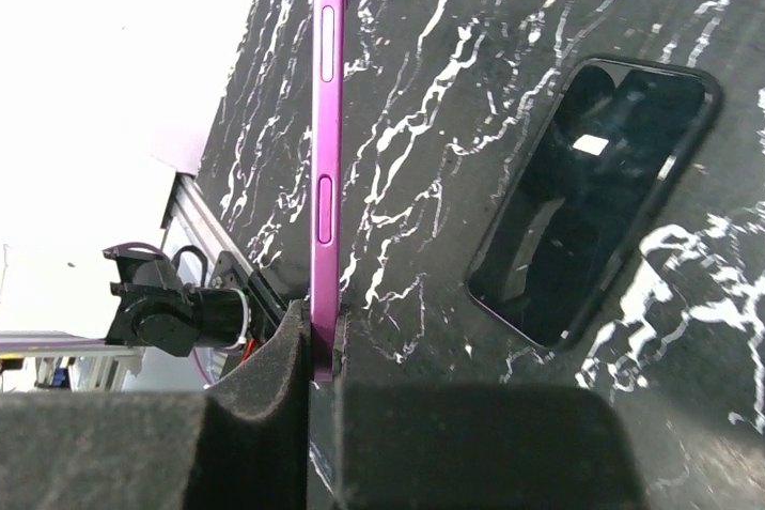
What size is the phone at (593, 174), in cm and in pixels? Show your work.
Real span ~ 14.9 cm
Endpoints: (505, 322), (661, 64)
Apparent span = sqrt((661 - 505)**2 + (322 - 64)**2) = 301 px
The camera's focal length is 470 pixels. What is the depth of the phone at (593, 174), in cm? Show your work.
Distance from the camera = focal length * real span / apparent span = 470 * 14.9 / 301 = 23.3 cm
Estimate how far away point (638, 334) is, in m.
0.22
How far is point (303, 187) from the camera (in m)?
0.45
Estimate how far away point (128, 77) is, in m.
0.60
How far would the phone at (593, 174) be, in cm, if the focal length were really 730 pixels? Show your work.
Distance from the camera = focal length * real span / apparent span = 730 * 14.9 / 301 = 36.1 cm
